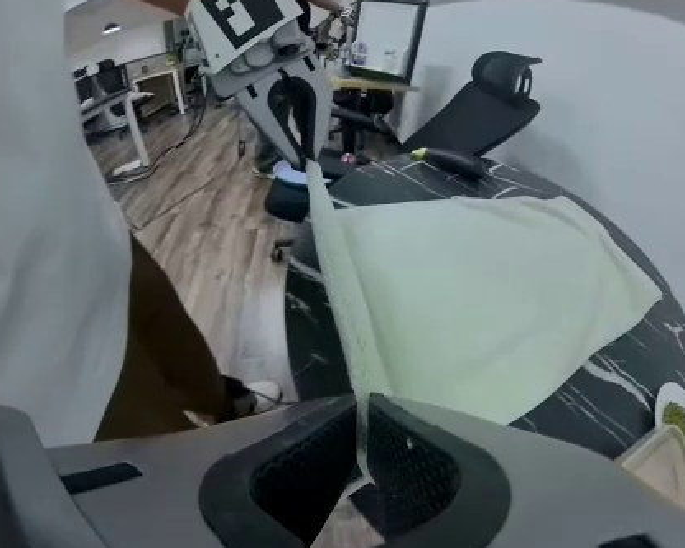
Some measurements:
Prompt: At what distance from the camera does pixel <562, 428> appear? I need it in mm. Reply in plain English.
Response: Maybe 160 millimetres.

Prompt: Point to the towel, then give the depth in mm.
Response: <483, 293>, 255 millimetres

